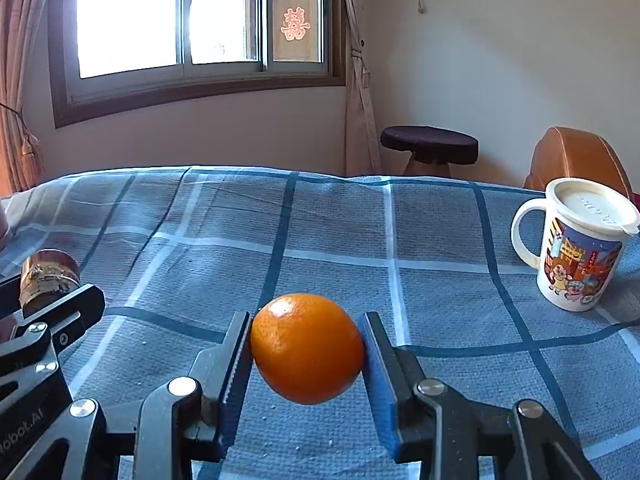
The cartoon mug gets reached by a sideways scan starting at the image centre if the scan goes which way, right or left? right
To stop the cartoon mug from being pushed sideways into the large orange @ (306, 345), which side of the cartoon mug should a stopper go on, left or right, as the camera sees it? left
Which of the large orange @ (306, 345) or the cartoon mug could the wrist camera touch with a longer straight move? the cartoon mug
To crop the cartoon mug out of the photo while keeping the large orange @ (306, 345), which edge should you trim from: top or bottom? top
